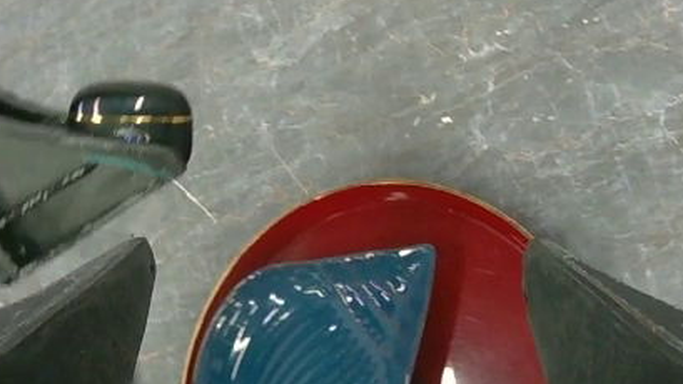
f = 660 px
<question>Should the TCP slide left or right to align with the red plate at pixel (478, 339)?
(A) left (B) right</question>
<answer>(B) right</answer>
<question>Should the TCP slide left or right to align with the blue shell dish at pixel (308, 351)?
(A) right (B) left</question>
<answer>(B) left</answer>
